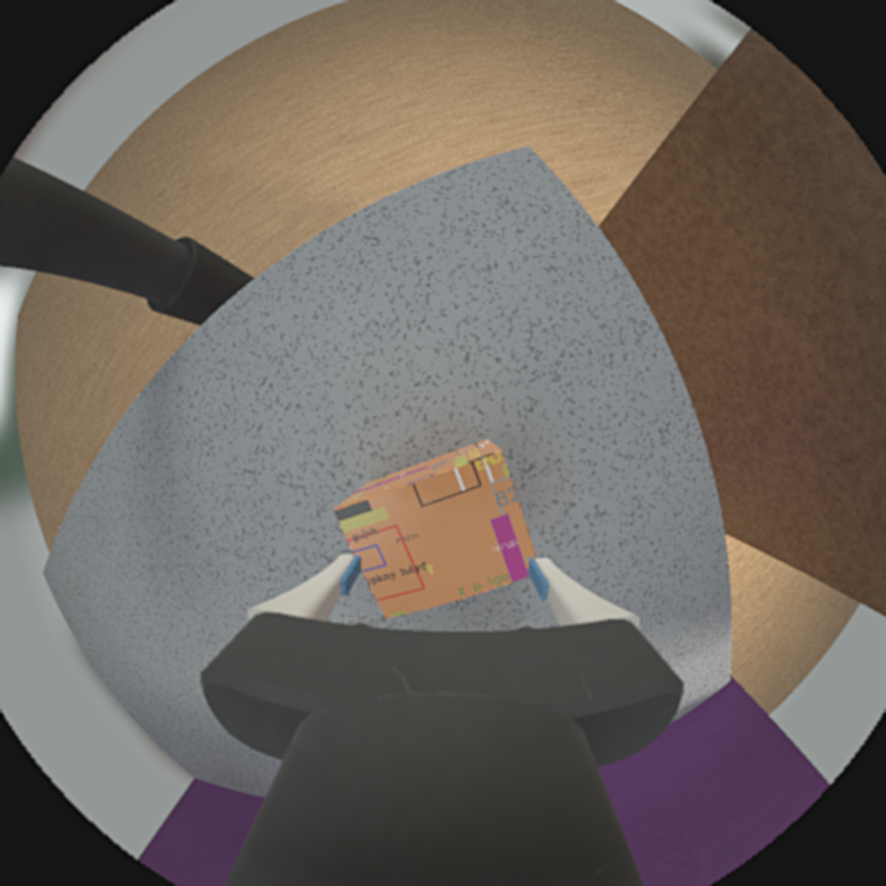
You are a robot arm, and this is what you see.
Lining up with the spot at (484, 293) — what's the left/right and up/down move for the gripper?
=> Right: 3.0 centimetres, then up: 15.3 centimetres
how far sideways is the box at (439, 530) from the tool tip
=> Left: 0.4 centimetres
How do I reposition the tool tip sideways and up or down so it's aimed at the spot at (483, 394)?
=> Right: 2.8 centimetres, then up: 7.2 centimetres
The spot at (459, 594): offset from the fingertips, in the hand frame?
=> Right: 0.8 centimetres, then down: 4.6 centimetres, then forward: 5.5 centimetres
